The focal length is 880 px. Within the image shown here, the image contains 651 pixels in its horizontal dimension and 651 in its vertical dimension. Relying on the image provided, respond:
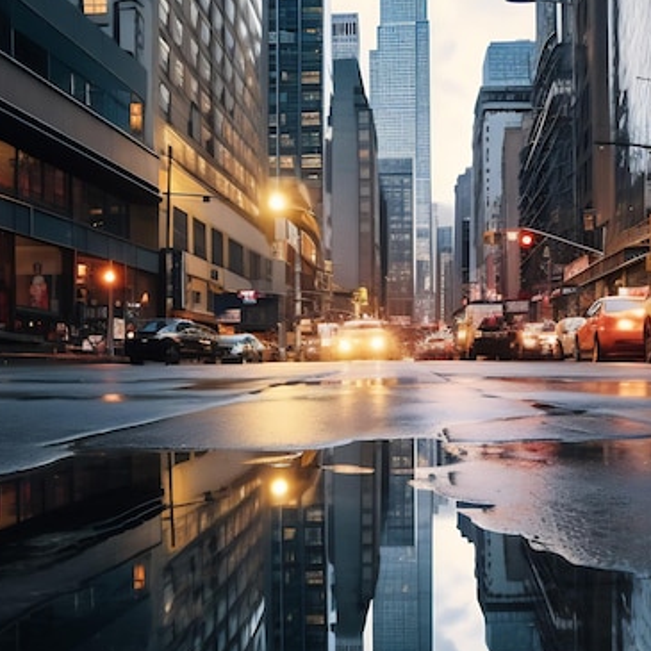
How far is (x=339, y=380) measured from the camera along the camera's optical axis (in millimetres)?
12105

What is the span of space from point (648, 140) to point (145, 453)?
53.0 meters

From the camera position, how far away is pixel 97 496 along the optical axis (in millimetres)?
2820

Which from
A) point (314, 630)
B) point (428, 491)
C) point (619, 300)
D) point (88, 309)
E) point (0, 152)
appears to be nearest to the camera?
point (314, 630)

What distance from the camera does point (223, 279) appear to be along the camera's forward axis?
216ft

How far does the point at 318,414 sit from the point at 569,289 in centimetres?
7228

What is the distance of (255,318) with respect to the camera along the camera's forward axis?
6776 cm

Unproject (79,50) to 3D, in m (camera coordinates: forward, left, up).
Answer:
(38.78, 10.38, 11.62)

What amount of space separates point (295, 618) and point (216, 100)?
65.4 m

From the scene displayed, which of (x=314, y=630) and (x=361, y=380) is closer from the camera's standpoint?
(x=314, y=630)

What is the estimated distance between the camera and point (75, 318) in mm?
38060

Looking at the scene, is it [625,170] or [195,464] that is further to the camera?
[625,170]

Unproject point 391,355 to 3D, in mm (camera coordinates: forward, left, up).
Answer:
(52444, -3972, -1839)

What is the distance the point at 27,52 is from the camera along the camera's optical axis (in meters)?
34.1

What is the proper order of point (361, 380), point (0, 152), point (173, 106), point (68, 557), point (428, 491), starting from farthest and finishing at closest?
point (173, 106) > point (0, 152) > point (361, 380) > point (428, 491) > point (68, 557)

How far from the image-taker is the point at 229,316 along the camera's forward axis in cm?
6393

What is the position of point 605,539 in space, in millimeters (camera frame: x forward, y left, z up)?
(2054, -672, -514)

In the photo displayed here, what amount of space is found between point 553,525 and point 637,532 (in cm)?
23

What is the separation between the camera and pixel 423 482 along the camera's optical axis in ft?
10.2

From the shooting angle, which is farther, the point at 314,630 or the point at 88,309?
the point at 88,309

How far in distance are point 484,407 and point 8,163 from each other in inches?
1205

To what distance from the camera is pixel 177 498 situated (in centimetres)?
273

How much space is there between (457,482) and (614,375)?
9839 millimetres
